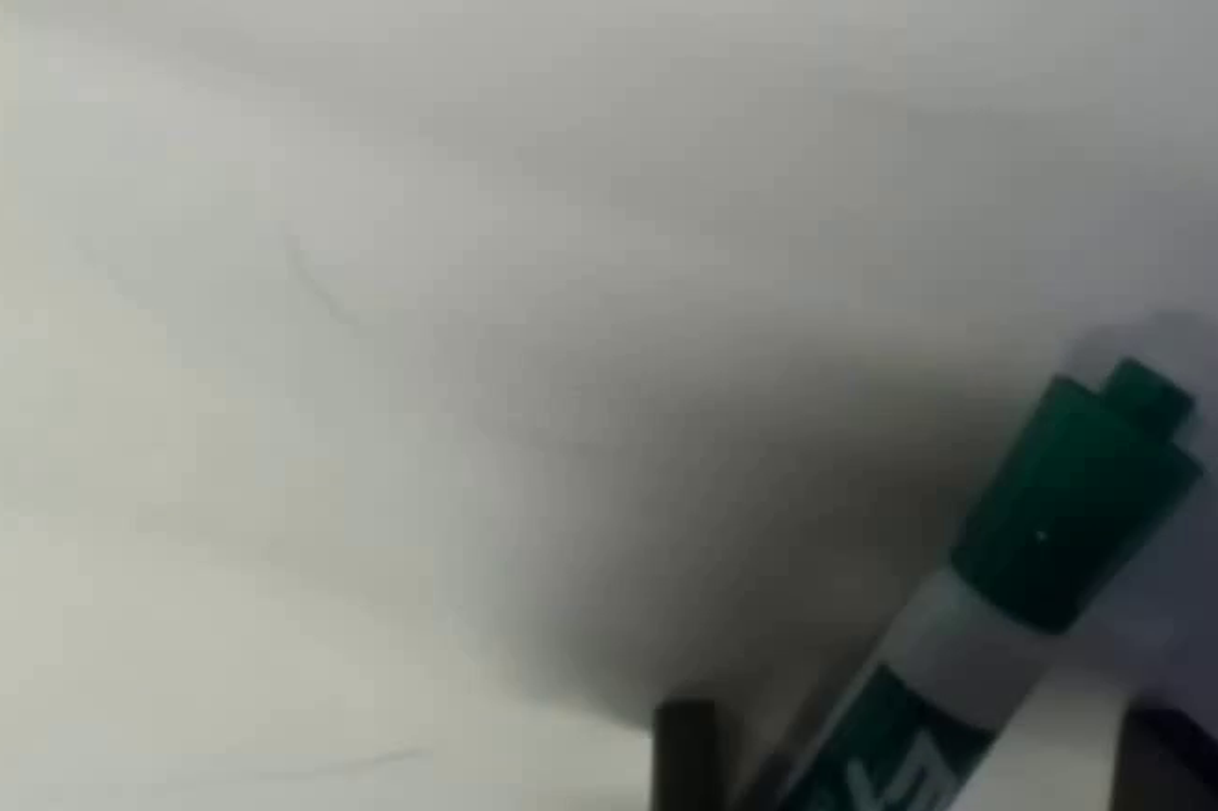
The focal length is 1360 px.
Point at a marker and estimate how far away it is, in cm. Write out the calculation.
Location: (1093, 476)
Opposite edges: (905, 608), (1025, 698)
Size in the image = √((1025 − 905)² + (698 − 608)²) = 150 px
Actual size ≈ 1.7 cm
Distance = focal length × actual size ÷ size in the image = 1360 × 1.7 ÷ 150 = 15.4 cm
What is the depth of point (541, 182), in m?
0.144
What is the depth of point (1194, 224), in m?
0.143
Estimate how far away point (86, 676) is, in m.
0.168
